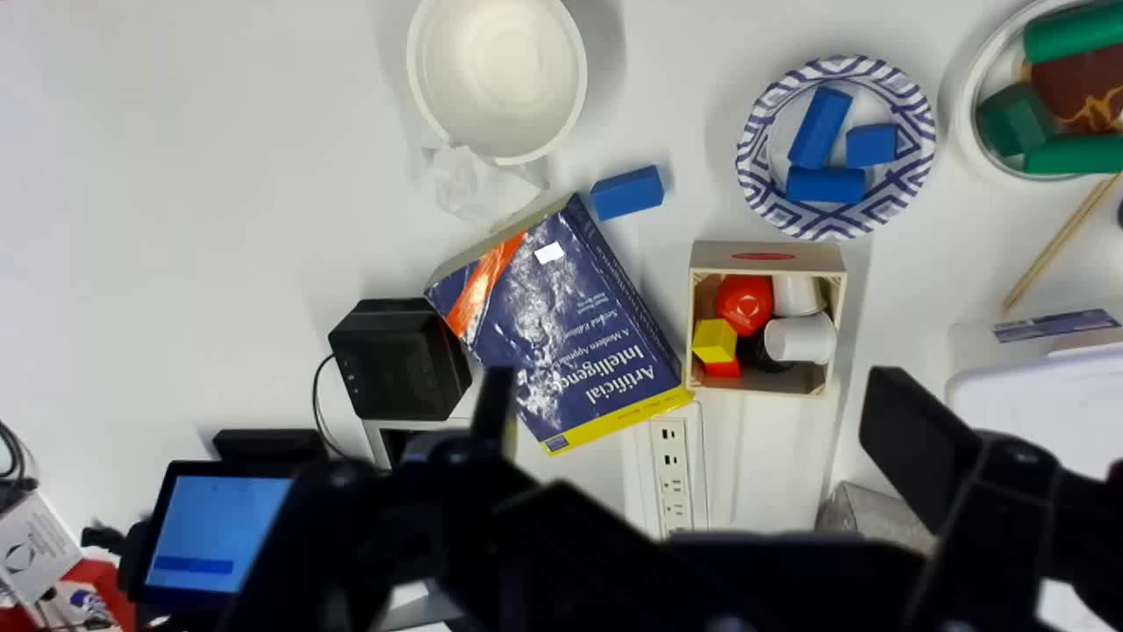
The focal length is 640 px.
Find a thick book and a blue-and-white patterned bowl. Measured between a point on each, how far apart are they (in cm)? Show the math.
Thick book: at (561, 326), depth ≈ 63.8 cm
Blue-and-white patterned bowl: at (755, 167), depth ≈ 55.8 cm
Difference in the image plane ≈ 21.8 cm
Depth difference = 63.8 - 55.8 = 8.0 cm
Distance = sqrt(difference in the image plane^2 + depth difference^2) = sqrt(21.8^2 + 8.0^2) = 23.2 cm
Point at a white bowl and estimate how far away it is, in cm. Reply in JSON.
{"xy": [498, 70], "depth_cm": 57.5}
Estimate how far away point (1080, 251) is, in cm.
55.9
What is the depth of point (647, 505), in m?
0.811
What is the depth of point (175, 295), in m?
0.778
